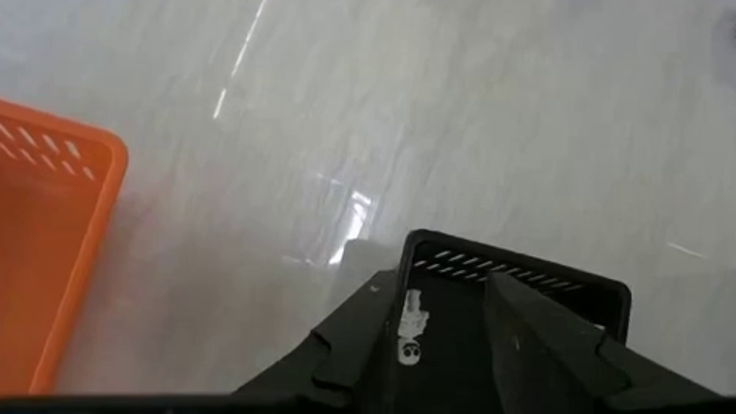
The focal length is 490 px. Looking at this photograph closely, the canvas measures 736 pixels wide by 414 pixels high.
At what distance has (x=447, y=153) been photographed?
25.6 centimetres

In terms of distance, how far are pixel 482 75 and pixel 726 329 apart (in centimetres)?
22.6

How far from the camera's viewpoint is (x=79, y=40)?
0.22m

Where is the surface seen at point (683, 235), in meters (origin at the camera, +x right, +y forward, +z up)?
(0.198, 0.293, -0.018)

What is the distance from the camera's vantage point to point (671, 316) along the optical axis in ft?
0.94

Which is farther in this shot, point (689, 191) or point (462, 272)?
point (689, 191)

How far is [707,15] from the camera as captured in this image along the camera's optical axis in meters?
0.32

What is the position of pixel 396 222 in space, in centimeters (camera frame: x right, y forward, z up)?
(1.4, 24.5, -0.8)

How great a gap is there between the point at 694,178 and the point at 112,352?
0.34 m

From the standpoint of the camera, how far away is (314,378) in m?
0.06

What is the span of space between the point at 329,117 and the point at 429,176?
59 mm

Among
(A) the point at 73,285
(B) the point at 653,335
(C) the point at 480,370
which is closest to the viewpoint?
(A) the point at 73,285

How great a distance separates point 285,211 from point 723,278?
0.28 m

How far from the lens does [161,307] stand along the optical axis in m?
0.21

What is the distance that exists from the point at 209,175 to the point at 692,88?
30.2 centimetres

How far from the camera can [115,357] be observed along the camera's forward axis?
0.685 feet

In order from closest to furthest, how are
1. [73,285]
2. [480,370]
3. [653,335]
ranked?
[73,285], [480,370], [653,335]

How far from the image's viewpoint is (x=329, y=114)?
0.24 metres

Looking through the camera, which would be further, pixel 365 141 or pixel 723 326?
pixel 723 326

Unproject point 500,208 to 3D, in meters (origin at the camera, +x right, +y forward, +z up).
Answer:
(0.072, 0.261, -0.001)

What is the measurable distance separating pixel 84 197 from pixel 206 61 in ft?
0.26

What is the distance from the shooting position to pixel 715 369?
29.1 centimetres

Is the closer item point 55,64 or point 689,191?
point 55,64
